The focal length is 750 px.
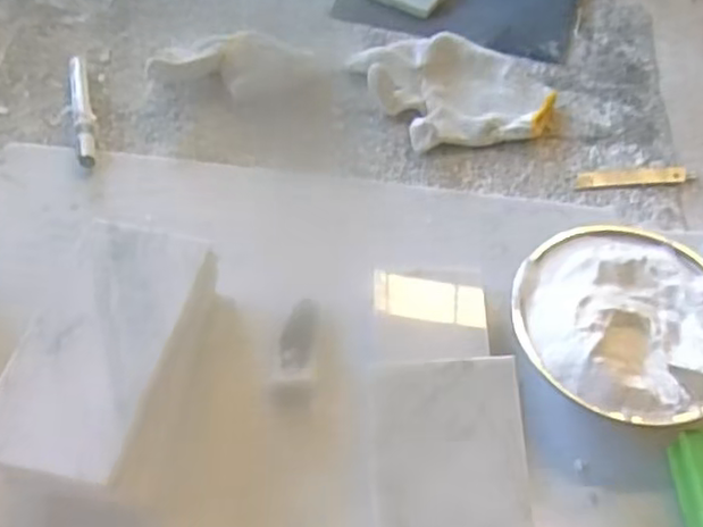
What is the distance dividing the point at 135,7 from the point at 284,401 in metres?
0.461

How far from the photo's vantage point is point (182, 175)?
0.607 m

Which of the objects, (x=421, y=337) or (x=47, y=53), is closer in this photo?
(x=421, y=337)

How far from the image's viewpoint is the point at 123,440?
0.376 meters

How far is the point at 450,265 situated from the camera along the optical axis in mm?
544

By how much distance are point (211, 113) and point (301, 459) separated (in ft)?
1.106

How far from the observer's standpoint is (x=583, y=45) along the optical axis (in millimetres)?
718

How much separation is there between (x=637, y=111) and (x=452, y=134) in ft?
0.589

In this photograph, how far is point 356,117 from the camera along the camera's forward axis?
65.5 cm

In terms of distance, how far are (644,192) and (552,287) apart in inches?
7.18

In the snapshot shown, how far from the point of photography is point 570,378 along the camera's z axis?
453 mm

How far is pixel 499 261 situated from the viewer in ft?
1.778

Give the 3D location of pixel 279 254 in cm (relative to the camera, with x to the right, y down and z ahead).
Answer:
(-5.3, -0.6, 55.5)

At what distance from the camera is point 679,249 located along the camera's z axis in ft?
1.715

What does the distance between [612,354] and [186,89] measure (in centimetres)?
43.7

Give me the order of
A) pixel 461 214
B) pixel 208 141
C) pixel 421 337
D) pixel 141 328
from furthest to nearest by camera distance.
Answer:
pixel 208 141 > pixel 461 214 > pixel 421 337 > pixel 141 328

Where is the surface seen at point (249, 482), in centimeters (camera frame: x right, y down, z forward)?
(-6.2, 13.2, 45.0)

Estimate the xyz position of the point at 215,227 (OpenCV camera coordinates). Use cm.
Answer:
(-10.3, -2.7, 57.0)

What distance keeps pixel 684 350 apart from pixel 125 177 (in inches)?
16.83

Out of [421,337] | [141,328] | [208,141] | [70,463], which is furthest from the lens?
[208,141]

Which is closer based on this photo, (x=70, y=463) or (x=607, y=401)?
(x=70, y=463)

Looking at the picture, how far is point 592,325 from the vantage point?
0.459 metres

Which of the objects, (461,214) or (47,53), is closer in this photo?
(461,214)
